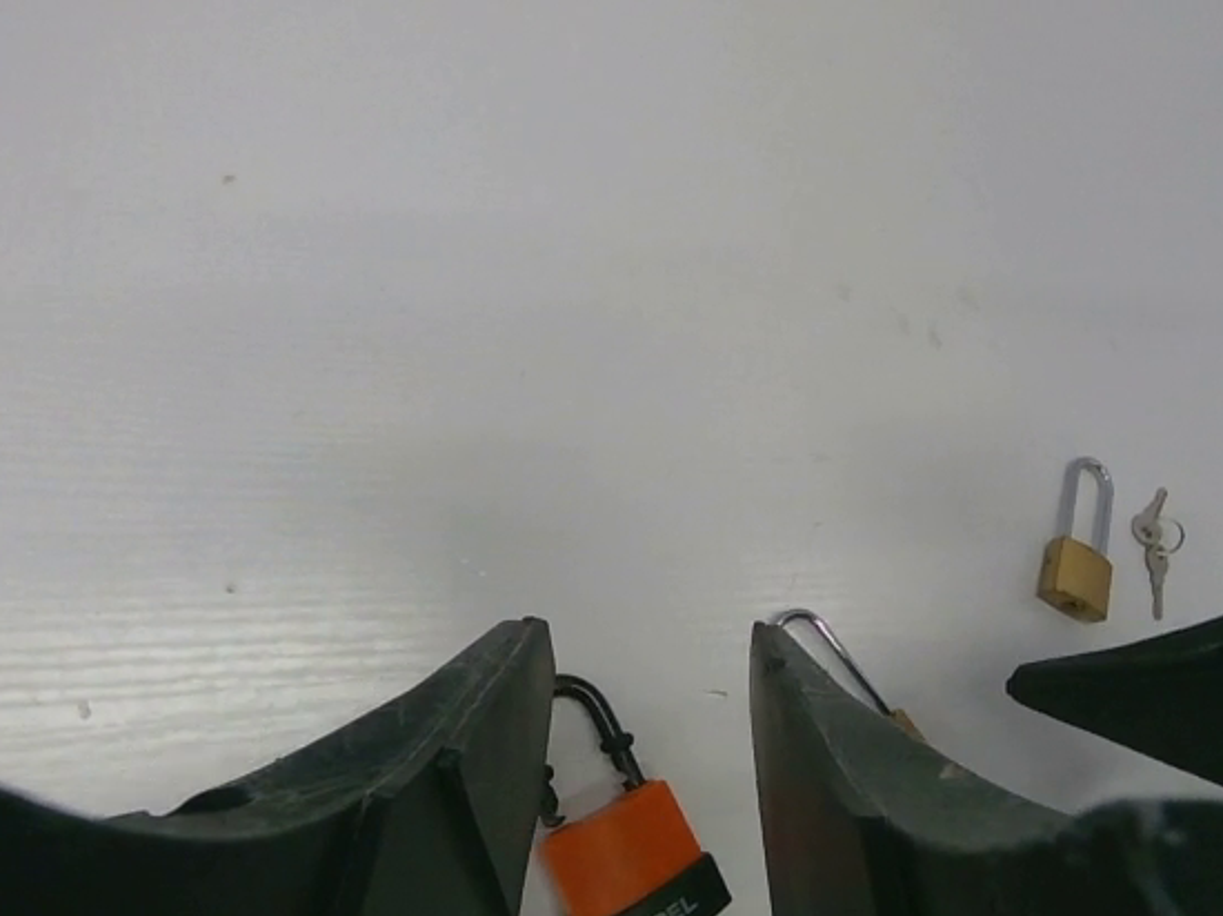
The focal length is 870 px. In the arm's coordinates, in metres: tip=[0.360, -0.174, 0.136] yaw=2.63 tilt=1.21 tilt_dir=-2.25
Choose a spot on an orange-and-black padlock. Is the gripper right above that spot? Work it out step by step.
Orange-and-black padlock: at (637, 885)
Going straight down, the gripper lands at: (495, 698)
Offset right in the image ≈ 0.039 m
Offset up in the image ≈ -0.051 m
Image right, in the arm's axes = (cos(yaw), sin(yaw)) = (cos(2.63), sin(2.63)) = (-0.872, 0.490)
Image up, in the arm's axes = (-sin(yaw), cos(yaw)) = (-0.490, -0.872)
Move = offset right × image right + offset up × image up = 0.039 × (-0.872, 0.490) + (-0.051) × (-0.490, -0.872) = (-0.009, 0.064) m
Goal = tip + move = (0.360, -0.174) + (-0.009, 0.064) = (0.351, -0.110) m
Length of the move = √((-0.009)² + 0.064²) = 0.065 m
Lined up (within 0.02 m)? 0.065 ≥ 0.02, so no
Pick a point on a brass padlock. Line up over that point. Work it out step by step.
Brass padlock: at (1077, 574)
Going straight down, the gripper lands at: (495, 698)
Offset right in the image ≈ 0.230 m
Offset up in the image ≈ 0.060 m
Image right, in the arm's axes = (cos(yaw), sin(yaw)) = (cos(2.63), sin(2.63)) = (-0.872, 0.490)
Image up, in the arm's axes = (-sin(yaw), cos(yaw)) = (-0.490, -0.872)
Move = offset right × image right + offset up × image up = 0.230 × (-0.872, 0.490) + 0.060 × (-0.490, -0.872) = (-0.230, 0.060) m
Goal = tip + move = (0.360, -0.174) + (-0.230, 0.060) = (0.130, -0.114) m
Length of the move = √((-0.230)² + 0.060²) = 0.238 m
Lined up before the move (within 0.02 m)? 0.238 ≥ 0.02, so no
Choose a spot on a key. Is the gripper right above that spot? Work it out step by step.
Key: at (1157, 559)
Going straight down, the gripper lands at: (495, 698)
Offset right in the image ≈ 0.292 m
Offset up in the image ≈ 0.076 m
Image right, in the arm's axes = (cos(yaw), sin(yaw)) = (cos(2.63), sin(2.63)) = (-0.872, 0.490)
Image up, in the arm's axes = (-sin(yaw), cos(yaw)) = (-0.490, -0.872)
Move = offset right × image right + offset up × image up = 0.292 × (-0.872, 0.490) + 0.076 × (-0.490, -0.872) = (-0.292, 0.077) m
Goal = tip + move = (0.360, -0.174) + (-0.292, 0.077) = (0.068, -0.097) m
Length of the move = √((-0.292)² + 0.077²) = 0.302 m
Lined up (within 0.02 m)? 0.302 ≥ 0.02, so no
